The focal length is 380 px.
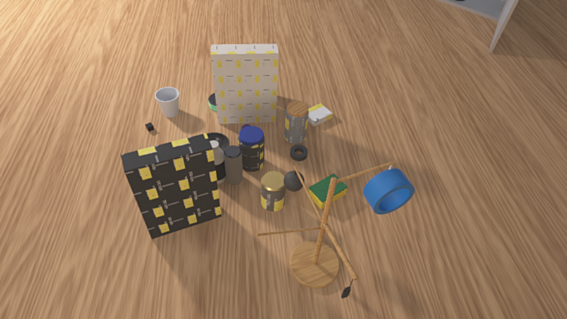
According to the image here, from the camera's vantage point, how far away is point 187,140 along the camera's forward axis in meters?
0.927

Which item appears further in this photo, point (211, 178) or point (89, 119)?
point (89, 119)

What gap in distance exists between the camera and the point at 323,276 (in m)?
1.008

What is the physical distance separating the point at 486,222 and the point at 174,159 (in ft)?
3.072

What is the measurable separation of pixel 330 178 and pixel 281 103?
0.436 m

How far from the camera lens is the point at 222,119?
1388mm

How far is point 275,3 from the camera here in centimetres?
205.3

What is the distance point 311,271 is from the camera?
101.6 cm

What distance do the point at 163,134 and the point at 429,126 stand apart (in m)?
0.982

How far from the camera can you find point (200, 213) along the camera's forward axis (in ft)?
3.541

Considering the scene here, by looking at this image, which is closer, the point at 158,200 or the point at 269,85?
the point at 158,200

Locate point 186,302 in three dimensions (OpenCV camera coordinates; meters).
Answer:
(-0.242, 0.360, 0.959)

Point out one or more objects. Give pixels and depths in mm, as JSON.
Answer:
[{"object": "cup", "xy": [169, 106], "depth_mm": 1364}, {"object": "box", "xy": [174, 184], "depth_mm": 950}, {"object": "jar", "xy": [252, 148], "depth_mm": 1165}]

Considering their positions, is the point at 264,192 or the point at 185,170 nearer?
the point at 185,170

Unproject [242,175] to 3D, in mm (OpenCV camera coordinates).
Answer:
(-131, 51, 1205)

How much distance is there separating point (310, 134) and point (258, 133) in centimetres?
27.1

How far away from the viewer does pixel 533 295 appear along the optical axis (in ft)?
3.333

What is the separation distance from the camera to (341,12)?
202.1 cm
